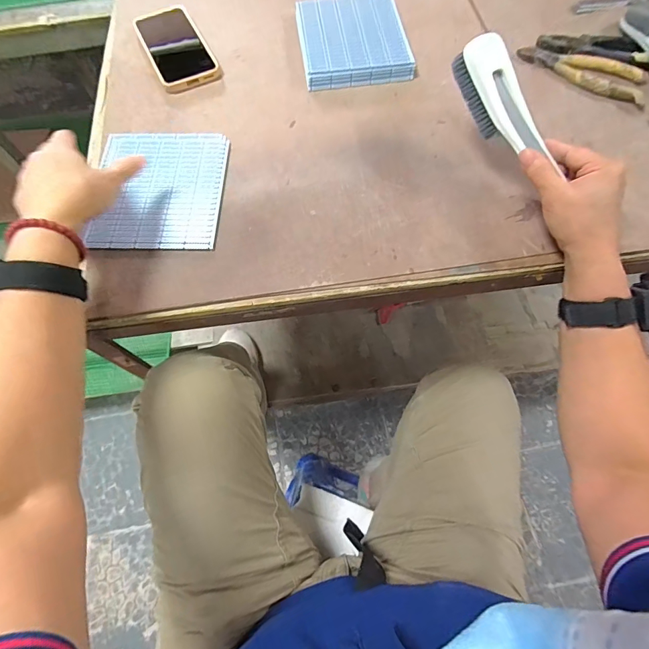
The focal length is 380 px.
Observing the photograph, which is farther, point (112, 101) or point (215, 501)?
point (112, 101)

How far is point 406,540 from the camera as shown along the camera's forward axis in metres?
0.49

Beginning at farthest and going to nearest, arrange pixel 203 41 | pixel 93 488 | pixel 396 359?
pixel 93 488, pixel 396 359, pixel 203 41

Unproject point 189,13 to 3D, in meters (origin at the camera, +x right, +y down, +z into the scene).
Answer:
(-0.204, -0.470, 0.550)

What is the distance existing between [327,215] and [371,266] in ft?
0.26

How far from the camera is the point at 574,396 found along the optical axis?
36.9 cm

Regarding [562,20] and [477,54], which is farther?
[562,20]

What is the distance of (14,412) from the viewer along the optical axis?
24.8cm

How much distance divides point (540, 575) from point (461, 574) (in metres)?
0.68

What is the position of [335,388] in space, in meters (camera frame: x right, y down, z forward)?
(0.025, 0.140, 0.855)

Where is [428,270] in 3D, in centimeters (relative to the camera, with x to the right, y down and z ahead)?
(10.6, -5.5, 38.5)

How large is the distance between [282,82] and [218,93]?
0.09 metres

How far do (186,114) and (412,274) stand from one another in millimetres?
353

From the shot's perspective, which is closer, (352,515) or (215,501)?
(215,501)

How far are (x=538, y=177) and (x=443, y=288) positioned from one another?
135 millimetres

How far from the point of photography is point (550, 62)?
490 mm

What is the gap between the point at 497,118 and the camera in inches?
14.45

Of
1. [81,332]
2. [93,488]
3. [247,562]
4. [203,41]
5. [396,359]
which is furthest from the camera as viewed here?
[93,488]

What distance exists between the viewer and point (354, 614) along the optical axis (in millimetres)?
277

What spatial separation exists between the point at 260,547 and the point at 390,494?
0.20 m

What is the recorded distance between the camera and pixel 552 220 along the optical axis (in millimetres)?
360

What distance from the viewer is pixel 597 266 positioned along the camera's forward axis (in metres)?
0.34

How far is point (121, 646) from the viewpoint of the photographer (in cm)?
91.2
